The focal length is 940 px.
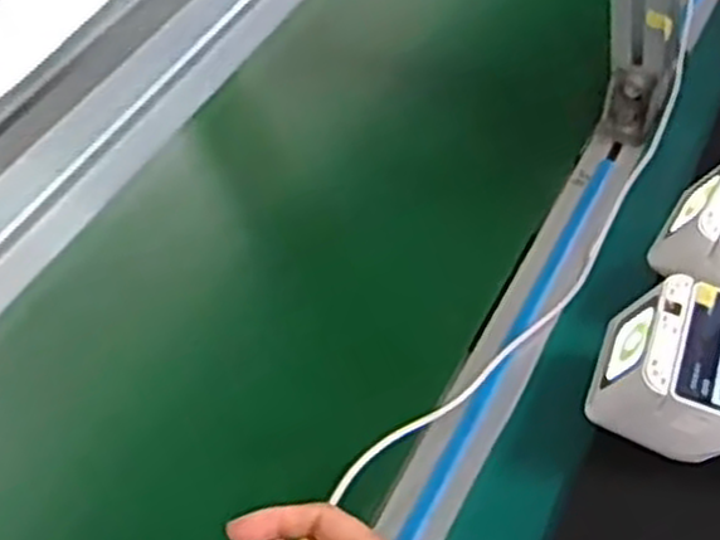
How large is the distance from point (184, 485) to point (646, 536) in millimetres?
393

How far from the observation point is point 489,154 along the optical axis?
84.1cm

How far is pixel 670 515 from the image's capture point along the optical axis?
17.51 inches

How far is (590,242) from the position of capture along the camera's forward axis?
602 mm

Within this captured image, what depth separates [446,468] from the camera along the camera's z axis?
0.52 m

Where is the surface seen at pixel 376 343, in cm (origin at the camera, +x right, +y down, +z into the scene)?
(1.8, 6.2, 81.5)

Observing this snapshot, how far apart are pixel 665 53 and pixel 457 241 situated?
0.25 metres

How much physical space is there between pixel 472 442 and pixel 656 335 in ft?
0.41

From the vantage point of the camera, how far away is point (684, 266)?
1.708 feet

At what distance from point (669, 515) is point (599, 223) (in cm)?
22.6

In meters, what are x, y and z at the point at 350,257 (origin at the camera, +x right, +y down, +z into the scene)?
(-0.002, -0.009, 0.838)

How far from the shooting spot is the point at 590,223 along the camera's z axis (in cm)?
61.3

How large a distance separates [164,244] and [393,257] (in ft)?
0.60

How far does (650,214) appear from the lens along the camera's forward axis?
593 millimetres

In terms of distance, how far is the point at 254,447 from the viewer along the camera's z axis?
758mm

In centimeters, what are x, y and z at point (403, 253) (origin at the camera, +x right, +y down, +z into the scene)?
(4.2, -1.4, 84.1)

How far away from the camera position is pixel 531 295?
58.8cm
